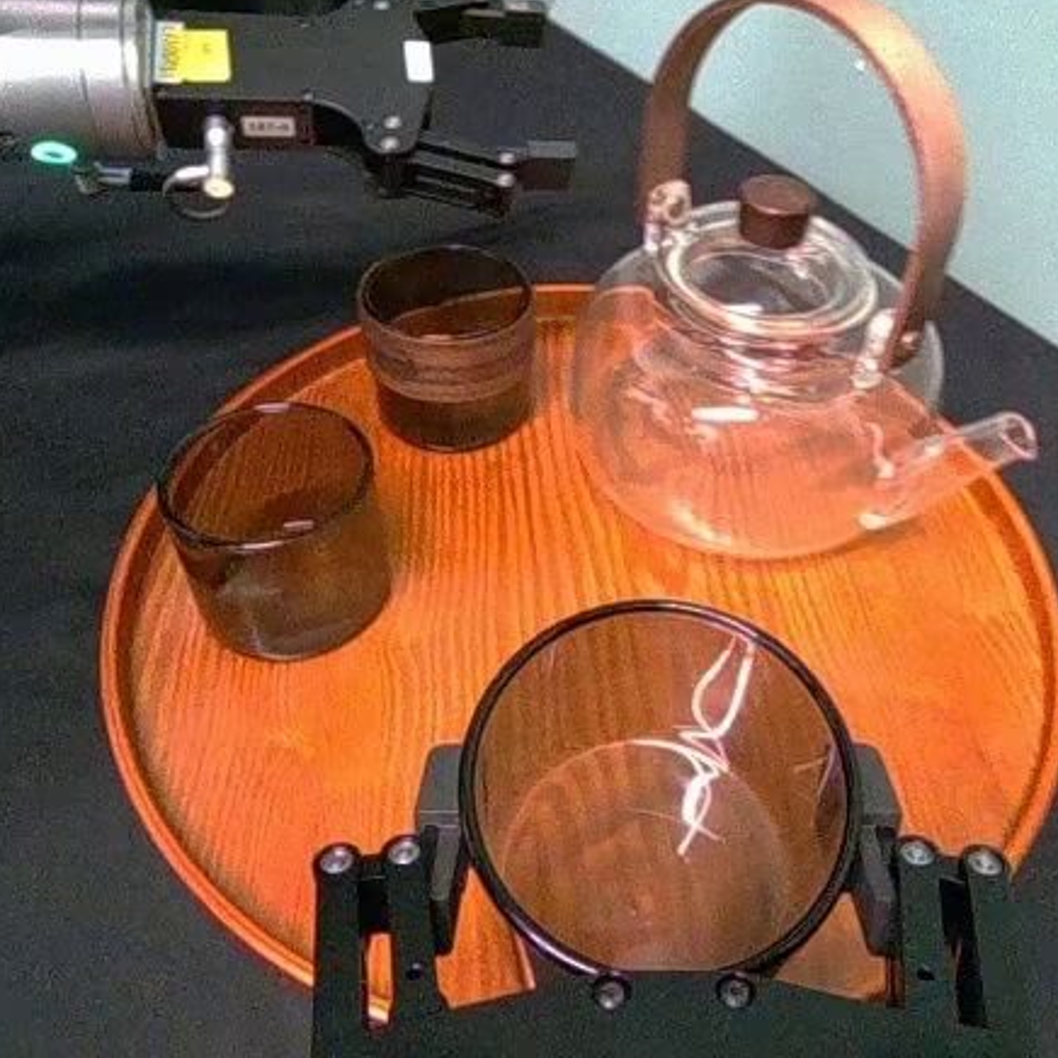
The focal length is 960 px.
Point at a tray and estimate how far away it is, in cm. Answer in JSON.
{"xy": [256, 765], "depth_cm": 29.2}
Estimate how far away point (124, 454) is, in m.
0.39
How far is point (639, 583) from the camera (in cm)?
35.4
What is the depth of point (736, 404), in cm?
32.4
